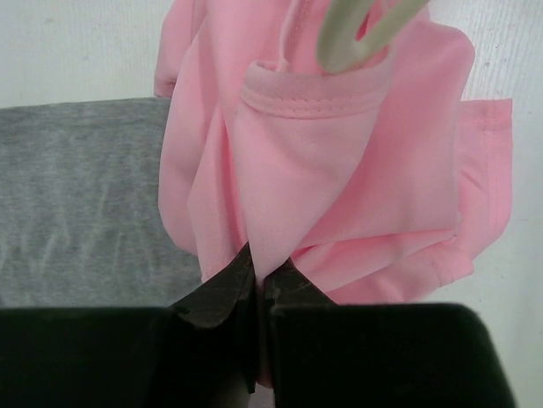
The distance between the lens and the spot at (97, 177) is 290 millimeters.
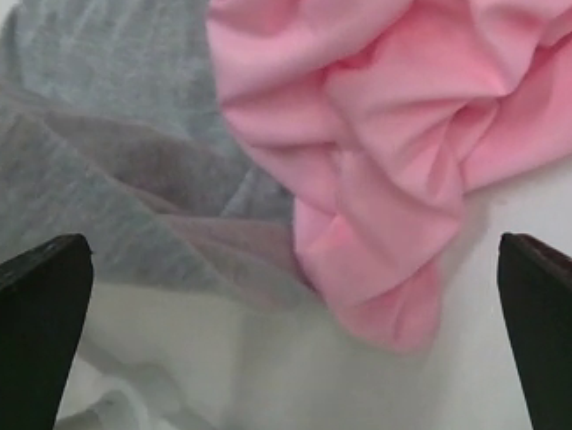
The distance between the lens and the spot at (351, 234) is 315 millimeters.
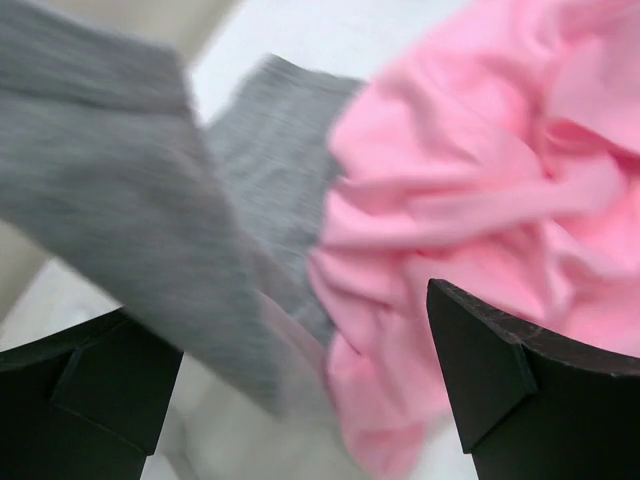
The distance between the lens and the spot at (339, 392) is 229 millimeters.
